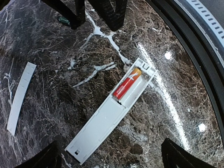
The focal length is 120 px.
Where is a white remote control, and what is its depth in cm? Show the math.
Position in the image: (105, 119)
Opposite edges: (102, 103), (121, 119)
Size in pixels = √((121 − 102)² + (119 − 103)²) = 25 px
True size ≈ 2.9 cm
Distance = focal length × true size ÷ size in pixels = 120 × 2.9 ÷ 25 = 13.9 cm
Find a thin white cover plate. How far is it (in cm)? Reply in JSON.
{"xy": [21, 98], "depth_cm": 18.1}
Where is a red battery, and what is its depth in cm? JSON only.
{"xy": [126, 84], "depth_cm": 13.5}
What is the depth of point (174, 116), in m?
0.139
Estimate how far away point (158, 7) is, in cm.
17.8
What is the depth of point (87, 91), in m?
0.166
